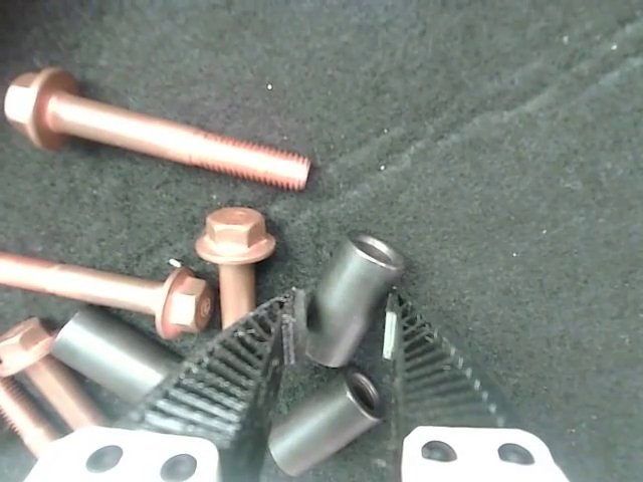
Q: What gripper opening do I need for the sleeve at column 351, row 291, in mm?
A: 19 millimetres
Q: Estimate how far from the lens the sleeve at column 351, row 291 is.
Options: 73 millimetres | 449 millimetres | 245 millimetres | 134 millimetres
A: 134 millimetres
